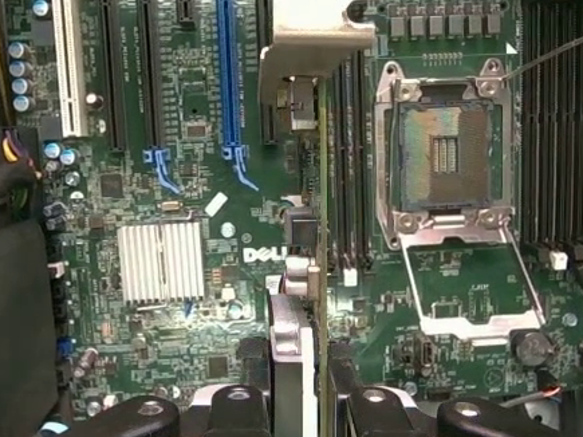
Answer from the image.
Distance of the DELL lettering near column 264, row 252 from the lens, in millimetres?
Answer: About 295 mm.
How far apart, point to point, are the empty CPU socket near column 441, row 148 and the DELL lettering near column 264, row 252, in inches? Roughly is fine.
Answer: About 4 in.
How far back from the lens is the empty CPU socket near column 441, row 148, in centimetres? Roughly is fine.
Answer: About 29 cm.
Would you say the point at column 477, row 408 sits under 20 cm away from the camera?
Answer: Yes.
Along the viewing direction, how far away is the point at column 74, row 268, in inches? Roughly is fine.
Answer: About 11 in.
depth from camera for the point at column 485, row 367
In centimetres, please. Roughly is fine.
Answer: About 32 cm.
